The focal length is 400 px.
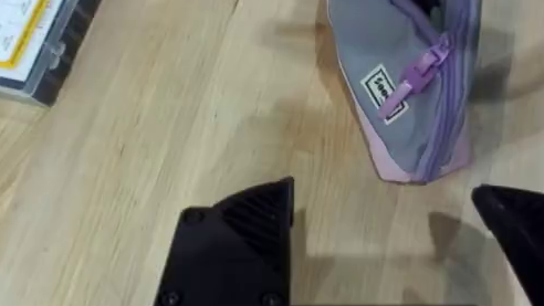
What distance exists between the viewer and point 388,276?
0.291 meters

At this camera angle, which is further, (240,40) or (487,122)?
(240,40)

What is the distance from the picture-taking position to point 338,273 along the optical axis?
29.7 cm

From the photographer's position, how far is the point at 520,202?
0.580 feet

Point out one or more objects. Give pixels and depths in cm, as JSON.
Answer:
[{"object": "bag", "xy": [386, 42], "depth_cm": 27.9}, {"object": "yellow label", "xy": [10, 20], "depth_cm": 37.9}]

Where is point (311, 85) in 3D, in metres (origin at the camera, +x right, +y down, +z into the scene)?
(0.035, -0.059, 0.353)

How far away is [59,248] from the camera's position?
339mm

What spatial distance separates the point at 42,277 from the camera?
0.333 meters

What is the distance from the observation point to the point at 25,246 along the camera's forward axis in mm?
345

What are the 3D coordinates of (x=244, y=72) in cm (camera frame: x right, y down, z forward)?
(-2.4, -7.3, 36.8)

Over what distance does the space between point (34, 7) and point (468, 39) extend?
366 millimetres

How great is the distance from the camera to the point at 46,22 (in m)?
0.373

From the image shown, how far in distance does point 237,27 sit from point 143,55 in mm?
93

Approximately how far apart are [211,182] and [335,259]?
0.389ft

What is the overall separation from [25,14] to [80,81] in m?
0.071

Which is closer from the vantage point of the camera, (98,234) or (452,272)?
(452,272)

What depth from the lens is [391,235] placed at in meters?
0.300

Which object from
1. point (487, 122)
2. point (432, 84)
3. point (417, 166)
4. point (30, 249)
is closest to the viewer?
point (432, 84)
